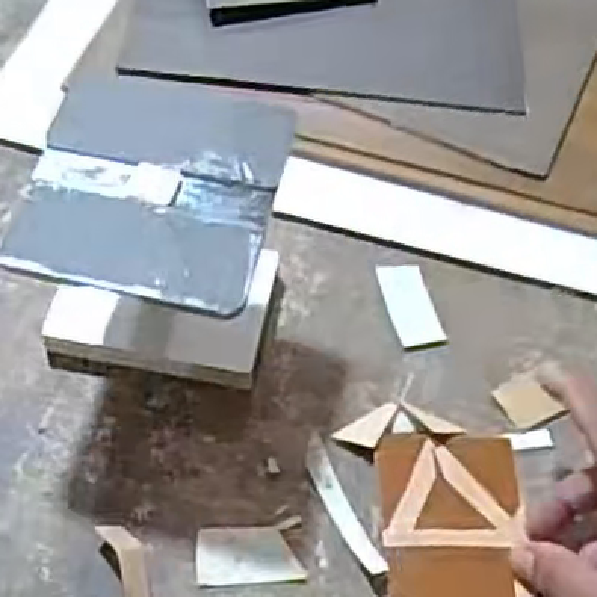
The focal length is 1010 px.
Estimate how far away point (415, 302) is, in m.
0.507
